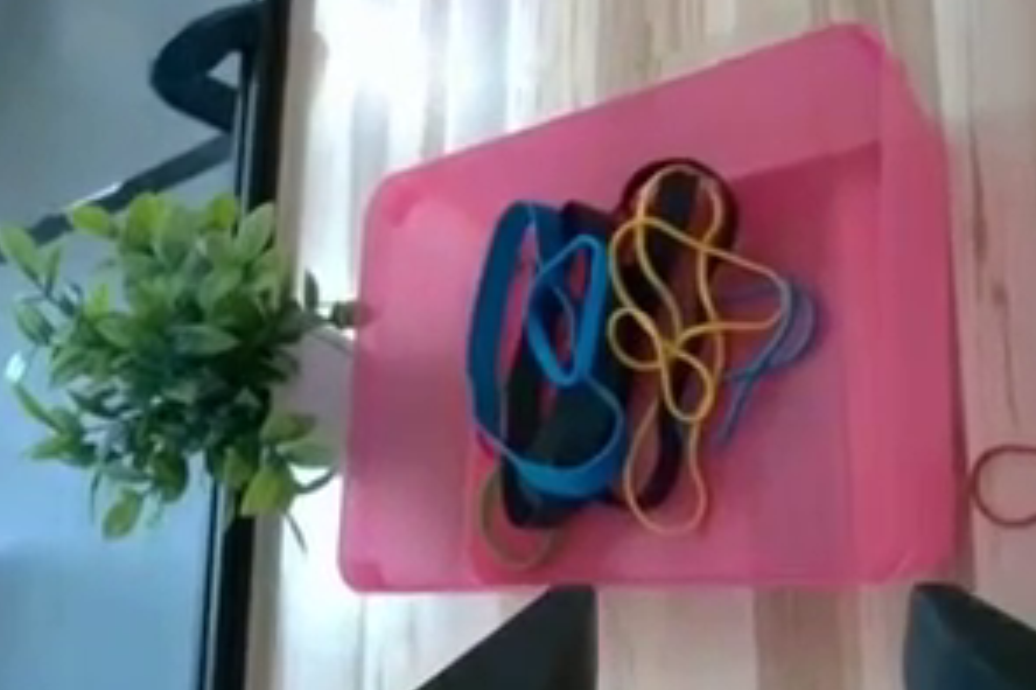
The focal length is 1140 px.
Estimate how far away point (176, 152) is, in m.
2.494
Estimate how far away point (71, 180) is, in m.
2.757
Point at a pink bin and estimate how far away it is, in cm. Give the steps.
Location: (838, 474)
Opposite edges: (646, 91), (651, 581)
Size in pixels = √((651 − 646)² + (581 − 91)²) = 490 px
True size ≈ 19.1 cm
Depth = focal length × true size ÷ size in pixels = 1140 × 19.1 ÷ 490 = 44.4 cm
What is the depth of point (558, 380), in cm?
46.6
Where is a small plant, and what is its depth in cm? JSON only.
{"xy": [166, 337], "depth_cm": 46.8}
